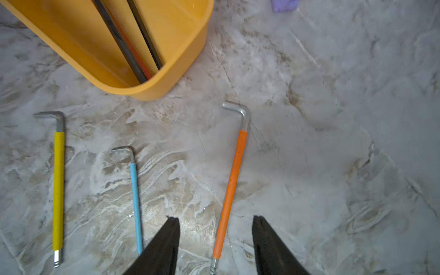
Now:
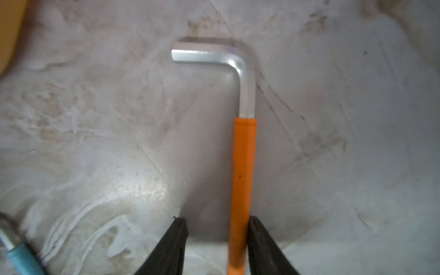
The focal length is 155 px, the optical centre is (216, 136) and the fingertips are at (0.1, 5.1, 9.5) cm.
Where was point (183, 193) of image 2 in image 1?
[209, 156]
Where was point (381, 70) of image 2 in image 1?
[292, 123]
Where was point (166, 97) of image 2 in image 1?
[212, 115]
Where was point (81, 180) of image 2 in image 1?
[170, 140]
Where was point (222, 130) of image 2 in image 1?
[232, 133]
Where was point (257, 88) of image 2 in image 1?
[248, 121]
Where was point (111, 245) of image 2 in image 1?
[171, 173]
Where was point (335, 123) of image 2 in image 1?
[274, 140]
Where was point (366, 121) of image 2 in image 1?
[287, 141]
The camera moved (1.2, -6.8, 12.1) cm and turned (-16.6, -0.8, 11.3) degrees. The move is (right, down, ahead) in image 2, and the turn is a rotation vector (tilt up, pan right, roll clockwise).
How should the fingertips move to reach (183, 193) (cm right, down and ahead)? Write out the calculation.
Same point in image 1: (209, 156)
Lens distortion: small
Corrected for the turn = (209, 156) rotated by (16.6, 0.8, -11.3) degrees = (211, 112)
Shift in y = 112 − 193 = -81 px
Pixels from centre = 112 − 136 = -24 px
Depth = (focal length × move down − pixels from centre × move ahead) / shift = (155 × (-6.8) − (-24) × 12.1) / (-81) = (-1054 − (-290.4)) / (-81) = -763.6 / (-81) = 9.4 cm
Right of the camera ≈ -2.0 cm
Down from the camera ≈ 3.2 cm
From the fingertips = (right, down, depth) − fingertips = (-2.0, 3.2, 9.4) − (0.1, 5.1, 9.5) = (-2.1, -1.9, -0.1) cm
If I closed now, would that point be between the fingertips? maybe
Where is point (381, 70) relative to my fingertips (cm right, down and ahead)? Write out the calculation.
Same point in image 1: (292, 123)
Lens distortion: small
Corrected for the turn = (292, 123) rotated by (16.6, 0.8, -11.3) degrees = (292, 58)
Shift in x = 292 − 381 = -89 px
Pixels from centre = 292 − 216 = 76 px
Depth = (focal length × move right − pixels from centre × move ahead) / shift = (155 × 1.2 − 76 × 12.1) / (-89) = (186 − 919.6) / (-89) = -733.6 / (-89) = 8.2 cm
Right of the camera ≈ 8.7 cm
Down from the camera ≈ -3.3 cm
From the fingertips = (right, down, depth) − fingertips = (8.7, -3.3, 8.2) − (0.1, 5.1, 9.5) = (8.6, -8.4, -1.3) cm
If I closed now, would that point be between the fingertips? no
